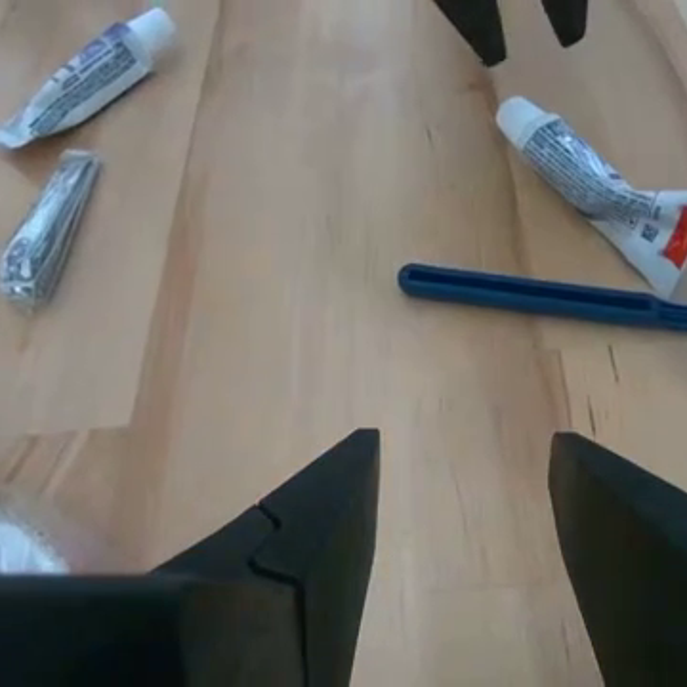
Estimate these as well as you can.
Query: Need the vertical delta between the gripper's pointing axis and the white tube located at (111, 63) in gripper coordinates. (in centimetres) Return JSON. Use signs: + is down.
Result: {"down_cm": -7.9}
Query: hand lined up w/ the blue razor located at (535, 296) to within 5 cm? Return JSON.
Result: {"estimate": true}
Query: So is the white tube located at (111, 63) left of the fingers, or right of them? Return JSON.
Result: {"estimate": "left"}
